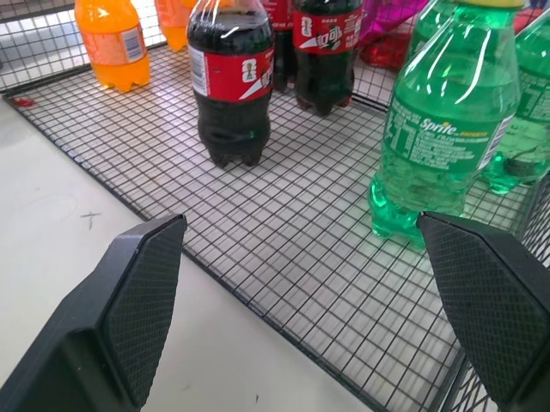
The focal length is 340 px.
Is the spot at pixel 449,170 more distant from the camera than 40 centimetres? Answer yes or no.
No.

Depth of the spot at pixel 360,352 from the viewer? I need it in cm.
19.0 centimetres.

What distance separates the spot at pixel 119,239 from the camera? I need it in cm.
7.8 centimetres.

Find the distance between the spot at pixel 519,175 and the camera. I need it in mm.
268 millimetres.

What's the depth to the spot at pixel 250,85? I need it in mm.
249 millimetres.

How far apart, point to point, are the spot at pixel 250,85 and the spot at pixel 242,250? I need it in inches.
4.7 inches.

